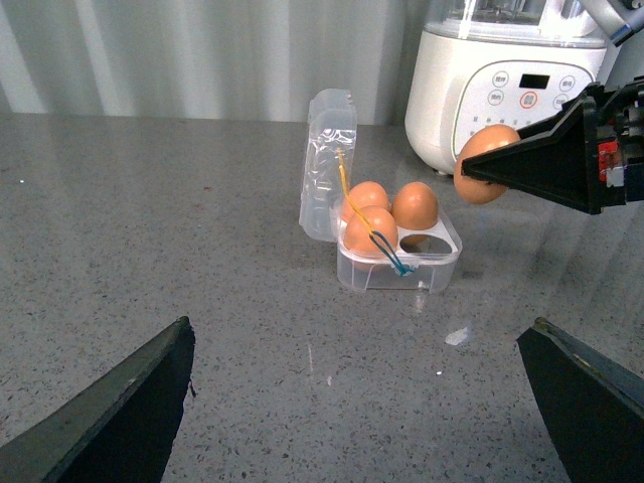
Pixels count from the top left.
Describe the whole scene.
A clear plastic egg carton sits open on a speckled dark grey surface, with brown eggs inside and a yellow and blue strip lying across it. At the right, a black gripper holds another brown egg in front of a white appliance with buttons on its front. Two dark gripper fingers reach in from the bottom corners, and a pale curtain or panelled wall is in the background.
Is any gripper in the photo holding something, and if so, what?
Yes, a brown egg.
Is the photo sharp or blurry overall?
Mostly sharp and clear.
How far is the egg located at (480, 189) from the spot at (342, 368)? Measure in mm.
~151 mm
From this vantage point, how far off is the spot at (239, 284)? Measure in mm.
~322 mm
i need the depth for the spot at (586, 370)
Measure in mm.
~79 mm
